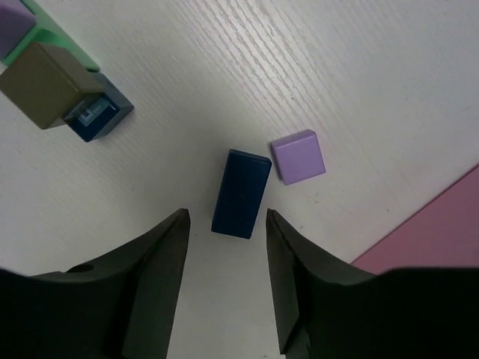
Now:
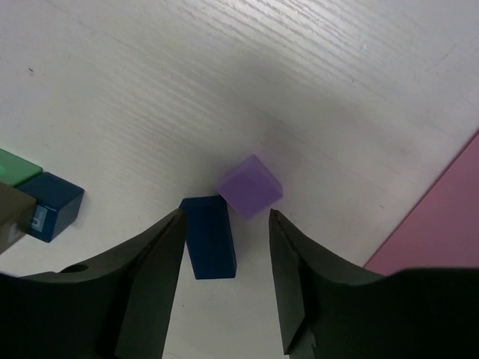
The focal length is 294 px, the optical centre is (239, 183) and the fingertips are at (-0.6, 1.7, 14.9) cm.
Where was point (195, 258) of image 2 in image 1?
[221, 208]
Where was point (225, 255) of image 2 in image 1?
[250, 214]
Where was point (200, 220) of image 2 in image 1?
[244, 171]
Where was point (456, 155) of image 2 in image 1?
[452, 183]
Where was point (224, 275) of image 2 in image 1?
[240, 234]
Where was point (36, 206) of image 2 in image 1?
[98, 98]
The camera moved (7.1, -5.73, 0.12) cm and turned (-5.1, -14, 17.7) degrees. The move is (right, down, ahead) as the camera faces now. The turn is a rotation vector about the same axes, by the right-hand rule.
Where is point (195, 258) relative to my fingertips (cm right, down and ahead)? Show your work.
Match in image 1: (221, 208)
Lens distortion: small
Without the rotation = (221, 208) rotated by (5.1, 14, -17.7) degrees = (297, 175)
Parallax in x = 297 - 195 = 102 px
Pixels from centre = 297 - 239 = 58 px
Depth = (focal length * move right - pixels from centre * move ahead) / parallax = (294 * 7.1 - 58 * 0.12) / 102 = (2087.4 - 6.96) / 102 = 2080.44 / 102 = 20.4 cm
Right of the camera = (x - centre x) * depth / focal length = (195 - 239) * 20.4 / 294 = -3.1 cm
Down from the camera = (y - centre y) * depth / focal length = (258 - 183) * 20.4 / 294 = 5.2 cm
Offset = (right, down, depth) - fingertips = (-3.1, 5.2, 20.4) - (-0.6, 1.7, 14.9) = (-2.5, 3.5, 5.5) cm
Would the fingertips close on that exact spot? no
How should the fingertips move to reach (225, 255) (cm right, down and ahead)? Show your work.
Match in image 1: (250, 214)
Lens distortion: small
Without the rotation = (250, 214) rotated by (5.1, 14, -17.7) degrees = (328, 172)
Parallax in x = 328 - 225 = 103 px
Pixels from centre = 328 - 239 = 89 px
Depth = (focal length * move right - pixels from centre * move ahead) / parallax = (294 * 7.1 - 89 * 0.12) / 103 = (2087.4 - 10.68) / 103 = 2076.72 / 103 = 20.2 cm
Right of the camera = (x - centre x) * depth / focal length = (225 - 239) * 20.2 / 294 = -1.0 cm
Down from the camera = (y - centre y) * depth / focal length = (255 - 183) * 20.2 / 294 = 4.9 cm
Offset = (right, down, depth) - fingertips = (-1.0, 4.9, 20.2) - (-0.6, 1.7, 14.9) = (-0.4, 3.2, 5.3) cm
Would the fingertips close on that exact spot? no
